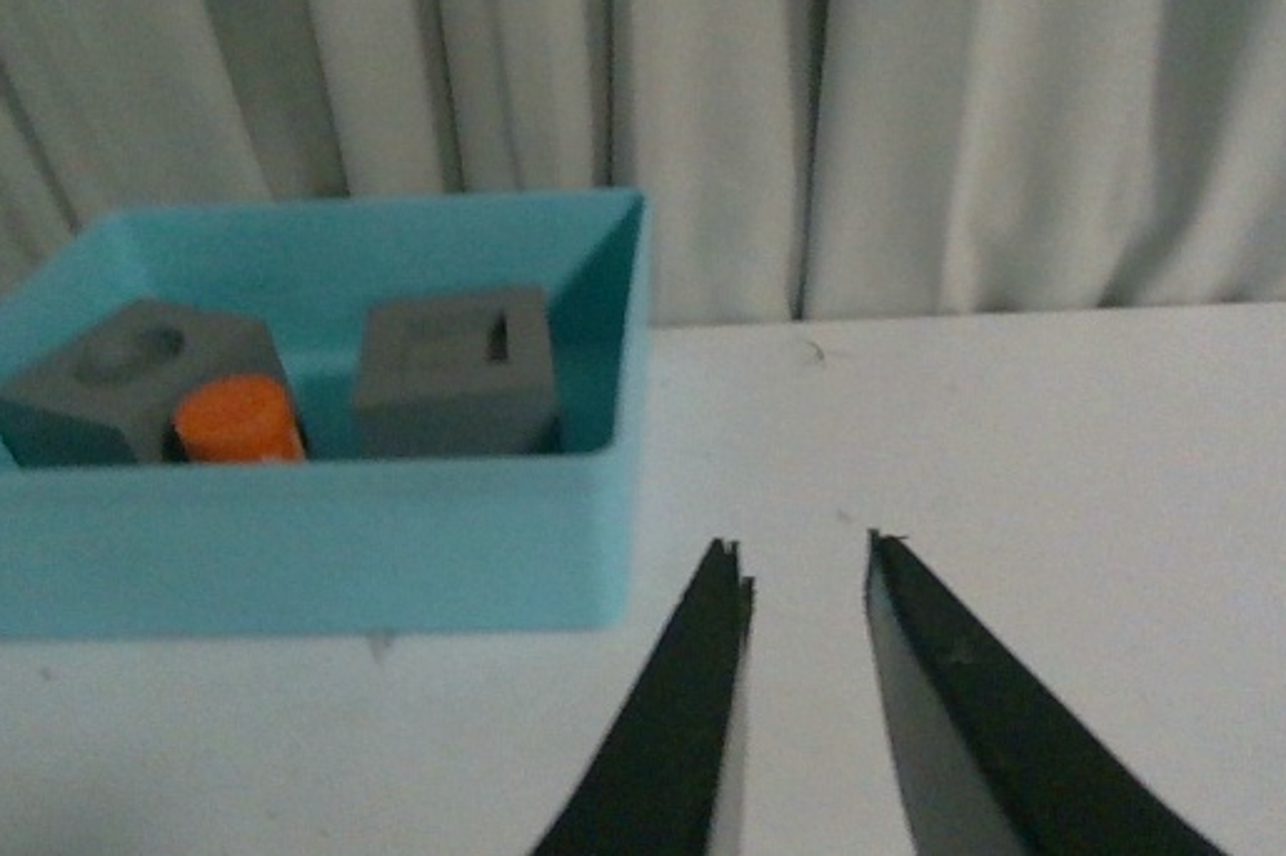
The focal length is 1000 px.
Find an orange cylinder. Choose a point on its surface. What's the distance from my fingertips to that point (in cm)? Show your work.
Where the fingertips would meet: at (760, 559), depth ≈ 10.0 cm
Orange cylinder: at (235, 418), depth ≈ 43.0 cm
Forward = object depth - fingertip depth = 43.0 - 10.0 = 33.0 cm
Right of the fingertips ≈ -20.2 cm
Down from the fingertips ≈ 1.3 cm
Total distance = √(forward² + right² + down²) = √(33.0² + (-20.2)² + 1.3²) = 38.7 cm
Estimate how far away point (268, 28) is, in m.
0.533
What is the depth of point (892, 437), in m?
0.544
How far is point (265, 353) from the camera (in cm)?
49.2
